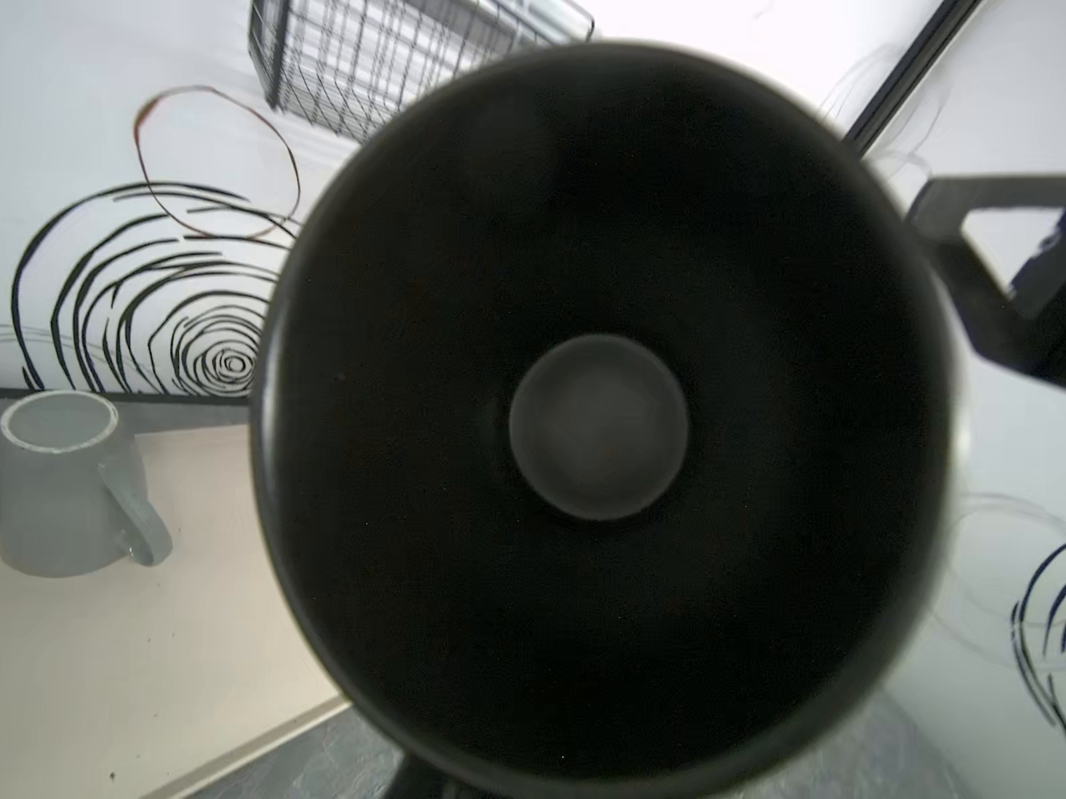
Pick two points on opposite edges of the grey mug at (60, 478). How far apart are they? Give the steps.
Real size: about 11.7 cm
Opposite edges: (30, 395), (94, 570)
Size in the image = sqrt((94 - 30)^2 + (570 - 395)^2) = 186 px
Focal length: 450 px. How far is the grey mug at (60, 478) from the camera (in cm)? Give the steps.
Distance from the camera = focal length * real size / size in the image = 450 * 11.7 / 186 = 28.3 cm
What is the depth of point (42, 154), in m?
0.34
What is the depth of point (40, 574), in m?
0.30
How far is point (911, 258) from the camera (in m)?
0.05
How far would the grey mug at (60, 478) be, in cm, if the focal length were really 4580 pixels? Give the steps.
Distance from the camera = focal length * real size / size in the image = 4580 * 11.7 / 186 = 288.1 cm
